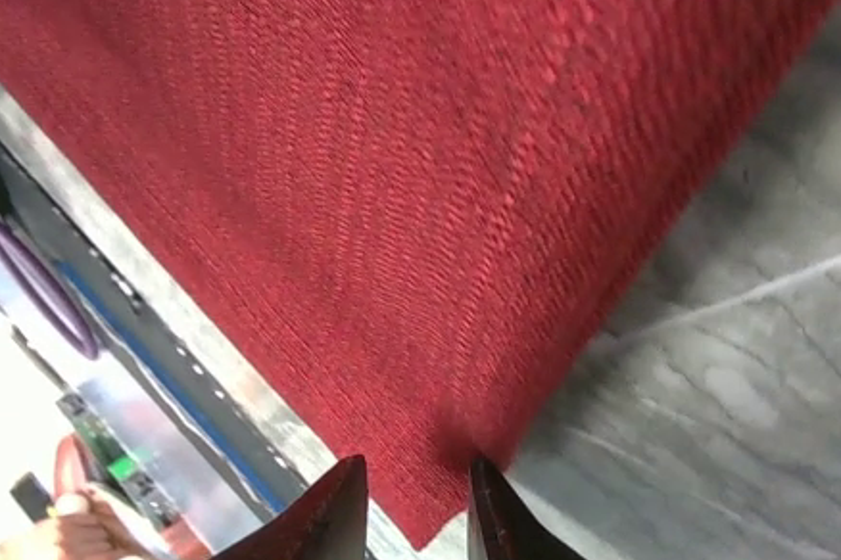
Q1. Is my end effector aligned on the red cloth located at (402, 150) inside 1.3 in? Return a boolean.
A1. False

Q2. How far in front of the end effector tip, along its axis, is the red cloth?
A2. Approximately 0.4 in

